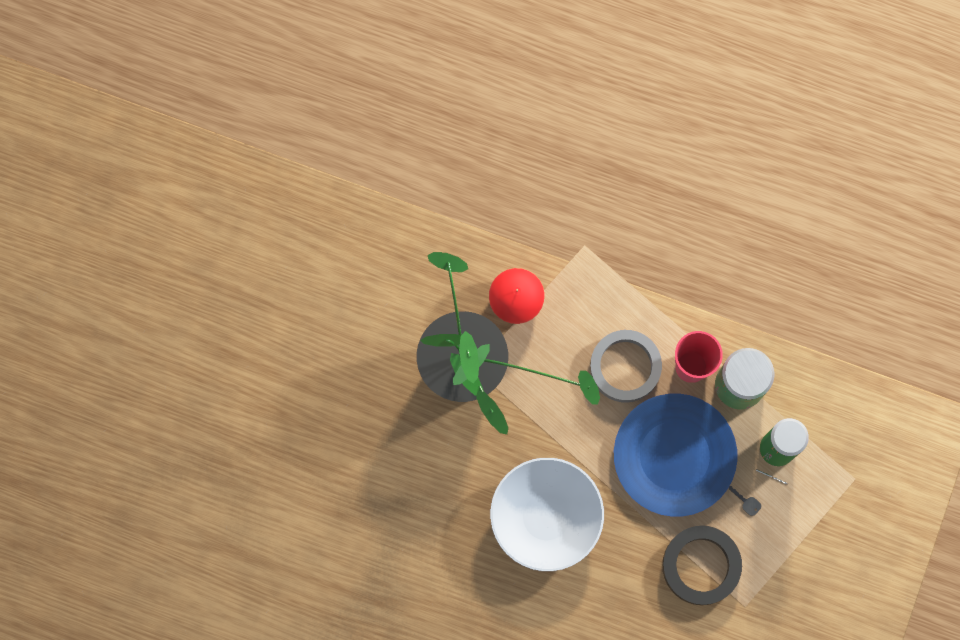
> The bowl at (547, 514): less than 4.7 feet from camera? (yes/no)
No.
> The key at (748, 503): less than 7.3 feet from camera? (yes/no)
No.
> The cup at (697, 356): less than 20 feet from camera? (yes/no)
Yes.
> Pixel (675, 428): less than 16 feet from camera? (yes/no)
Yes.
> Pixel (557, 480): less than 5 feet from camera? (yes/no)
No.
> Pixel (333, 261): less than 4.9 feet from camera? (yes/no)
No.
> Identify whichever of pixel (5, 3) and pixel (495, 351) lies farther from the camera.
Pixel (5, 3).
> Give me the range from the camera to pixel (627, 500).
Approximately 10.5 feet.
